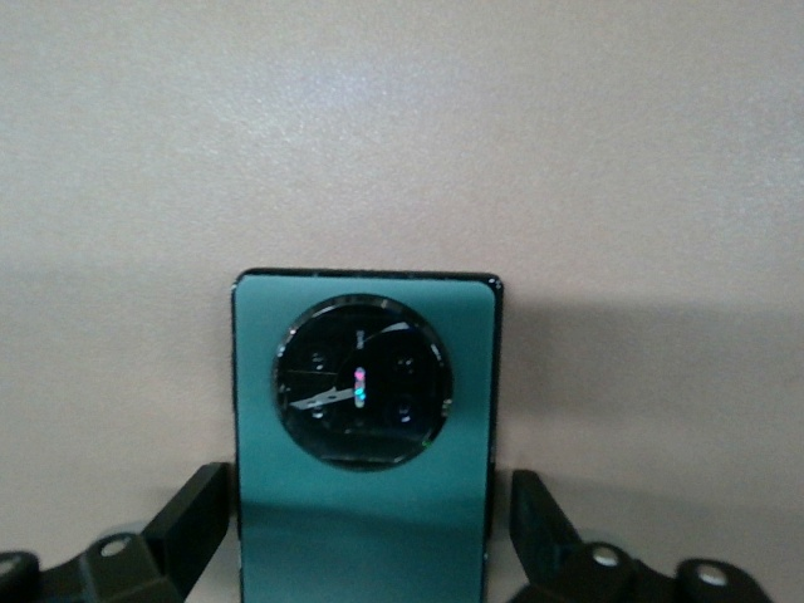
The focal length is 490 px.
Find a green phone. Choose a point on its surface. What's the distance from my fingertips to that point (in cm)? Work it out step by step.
Where the fingertips would meet: pixel (373, 480), depth ≈ 16.4 cm
Green phone: pixel (362, 440), depth ≈ 12.6 cm
Forward = object depth - fingertip depth = 12.6 - 16.4 = -3.8 cm
Right of the fingertips ≈ 0.0 cm
Down from the fingertips ≈ -2.4 cm
Total distance = sqrt(forward^2 + right^2 + down^2) = sqrt((-3.8)^2 + 0.0^2 + (-2.4)^2) = 4.5 cm
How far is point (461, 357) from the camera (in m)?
0.128
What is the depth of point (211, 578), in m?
0.150
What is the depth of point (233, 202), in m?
0.136
